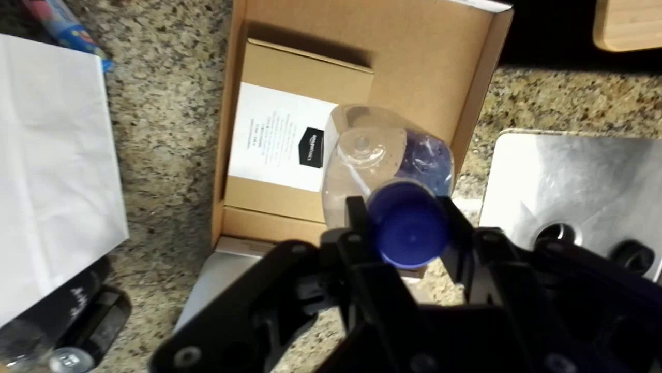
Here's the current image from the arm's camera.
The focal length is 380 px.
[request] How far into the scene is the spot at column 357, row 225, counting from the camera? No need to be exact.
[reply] 14 cm
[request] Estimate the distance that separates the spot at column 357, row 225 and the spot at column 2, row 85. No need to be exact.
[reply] 34 cm
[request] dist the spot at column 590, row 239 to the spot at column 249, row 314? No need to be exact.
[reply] 94 cm
